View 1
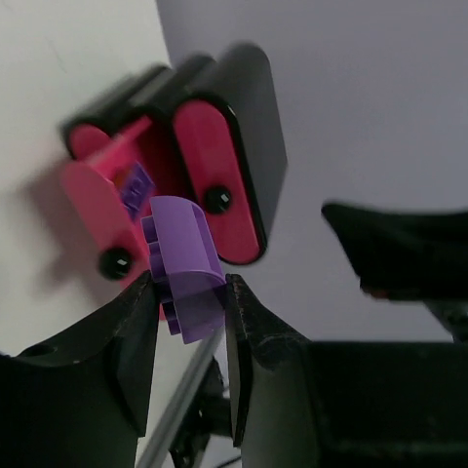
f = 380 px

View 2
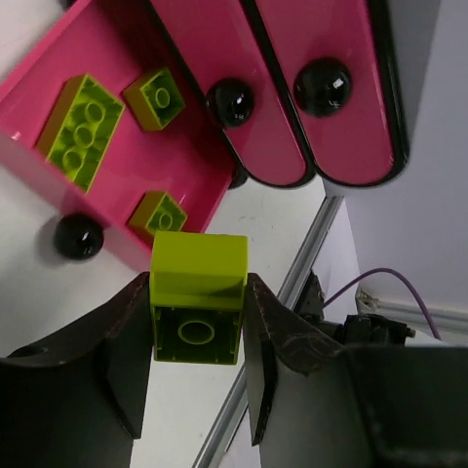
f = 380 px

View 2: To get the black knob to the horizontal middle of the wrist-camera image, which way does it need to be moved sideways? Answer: right
